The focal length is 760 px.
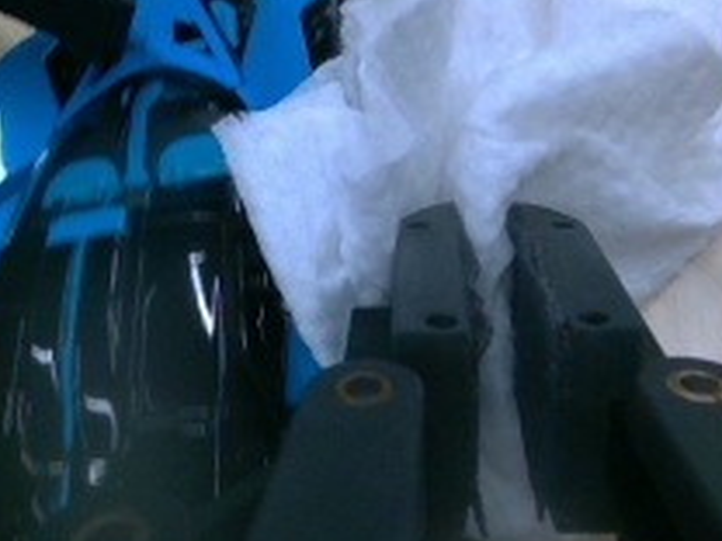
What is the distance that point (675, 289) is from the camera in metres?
0.105

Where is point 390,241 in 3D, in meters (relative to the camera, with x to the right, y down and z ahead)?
(0.004, -0.004, 0.088)

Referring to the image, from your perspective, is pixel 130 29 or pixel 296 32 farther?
pixel 130 29

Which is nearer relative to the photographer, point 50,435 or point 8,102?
point 50,435

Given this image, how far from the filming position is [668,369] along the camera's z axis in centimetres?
6.6

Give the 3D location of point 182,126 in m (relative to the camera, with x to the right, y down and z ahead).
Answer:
(-0.026, -0.021, 0.112)

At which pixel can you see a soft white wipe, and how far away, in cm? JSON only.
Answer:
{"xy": [553, 71], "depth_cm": 8.6}

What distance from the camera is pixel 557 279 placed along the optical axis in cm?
7.5

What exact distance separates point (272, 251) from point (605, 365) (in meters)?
0.040

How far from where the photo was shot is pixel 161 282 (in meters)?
0.098

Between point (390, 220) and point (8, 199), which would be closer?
point (390, 220)

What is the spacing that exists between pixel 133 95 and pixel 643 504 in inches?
3.68

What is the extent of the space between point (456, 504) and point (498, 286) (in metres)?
0.027

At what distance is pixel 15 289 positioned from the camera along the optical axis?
0.104m

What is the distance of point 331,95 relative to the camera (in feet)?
0.308

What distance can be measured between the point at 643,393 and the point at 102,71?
100mm

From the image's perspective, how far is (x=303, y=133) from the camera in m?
0.091

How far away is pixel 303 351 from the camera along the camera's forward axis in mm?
88
